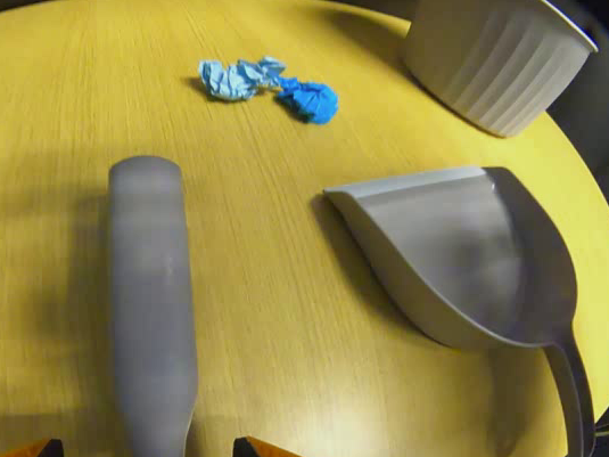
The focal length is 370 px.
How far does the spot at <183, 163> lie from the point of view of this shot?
Looks like 22.6 cm.
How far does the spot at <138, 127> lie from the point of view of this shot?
Looks like 23.2 cm.
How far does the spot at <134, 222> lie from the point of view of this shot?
Looks like 13.3 cm.
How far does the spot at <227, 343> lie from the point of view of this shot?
Looks like 17.2 cm.
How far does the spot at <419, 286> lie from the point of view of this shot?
Looks like 18.5 cm.
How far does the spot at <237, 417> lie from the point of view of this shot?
Looks like 15.4 cm.
